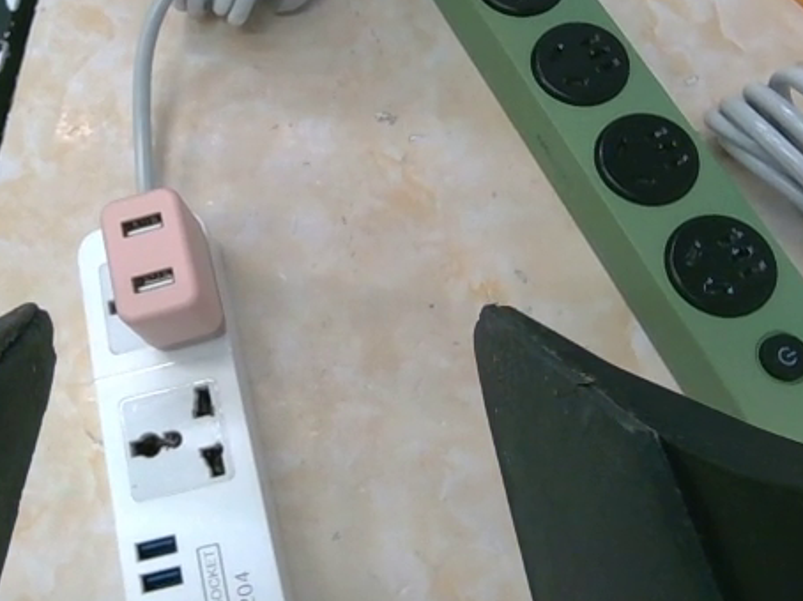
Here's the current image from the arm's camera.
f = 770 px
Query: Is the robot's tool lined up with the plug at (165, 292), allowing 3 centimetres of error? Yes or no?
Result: no
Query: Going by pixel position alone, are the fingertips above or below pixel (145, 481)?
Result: above
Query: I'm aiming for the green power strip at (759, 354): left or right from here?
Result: right
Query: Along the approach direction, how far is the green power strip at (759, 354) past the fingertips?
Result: roughly 4.6 centimetres
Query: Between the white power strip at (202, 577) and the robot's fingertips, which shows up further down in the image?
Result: the white power strip at (202, 577)
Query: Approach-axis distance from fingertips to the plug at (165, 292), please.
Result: roughly 4.6 centimetres
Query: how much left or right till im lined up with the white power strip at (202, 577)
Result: left 2.3 centimetres
